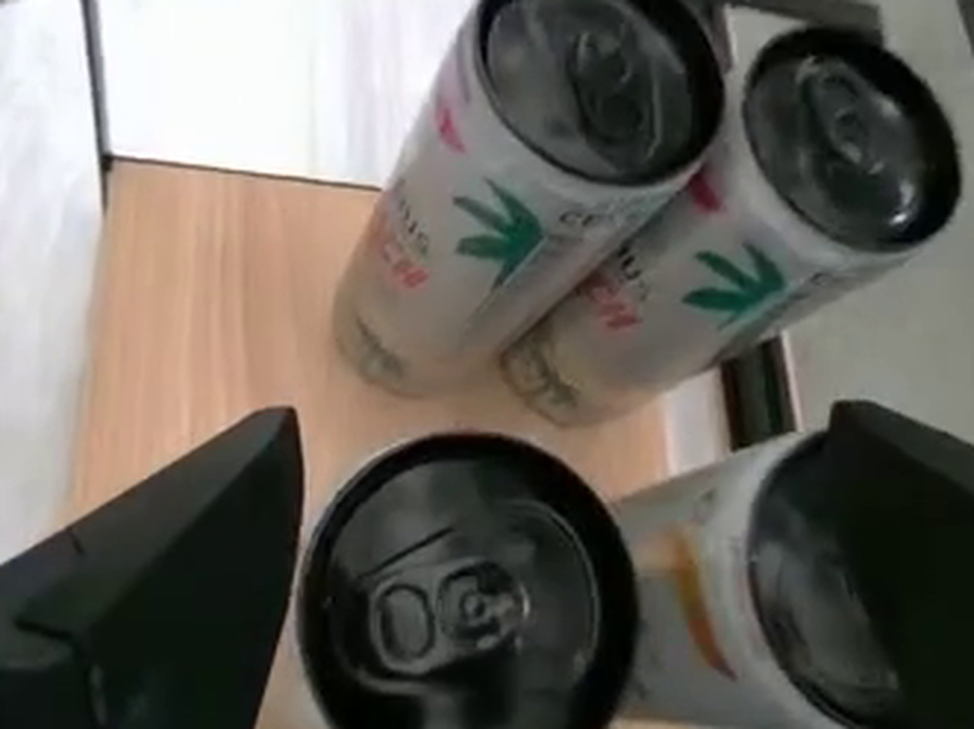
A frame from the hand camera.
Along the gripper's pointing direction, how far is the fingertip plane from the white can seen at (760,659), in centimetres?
3.2
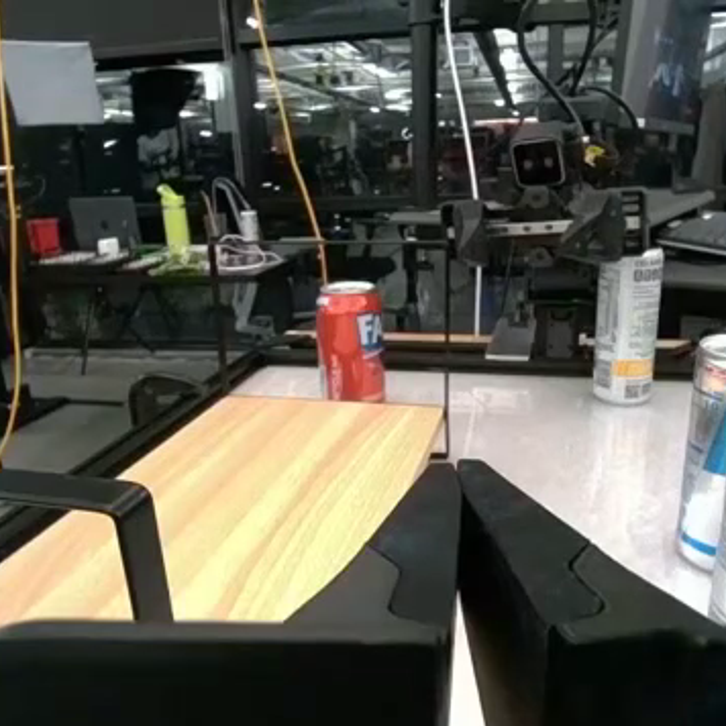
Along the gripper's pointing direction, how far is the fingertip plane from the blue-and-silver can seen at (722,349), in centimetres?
25.8
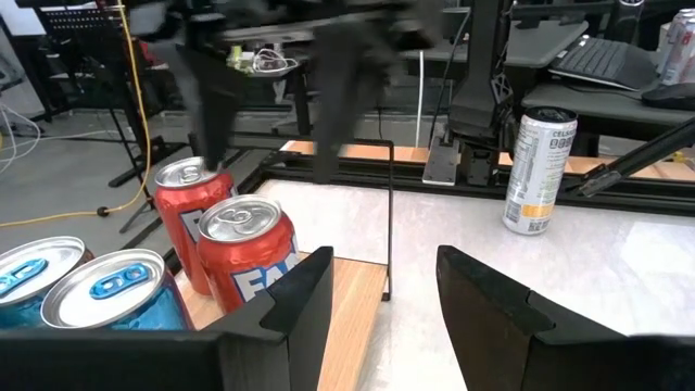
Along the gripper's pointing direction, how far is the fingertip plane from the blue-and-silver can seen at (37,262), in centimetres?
6.1
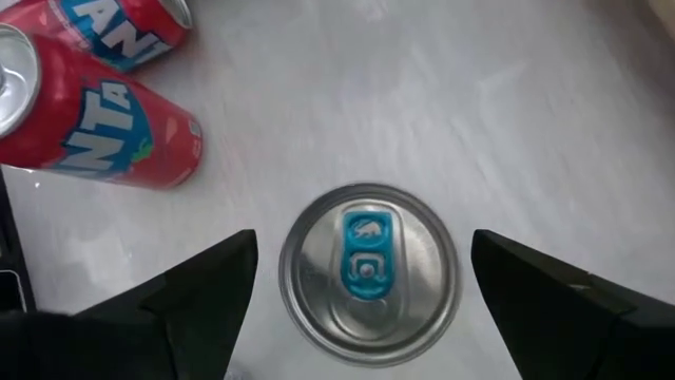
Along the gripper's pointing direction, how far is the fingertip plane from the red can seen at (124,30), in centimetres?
15.6
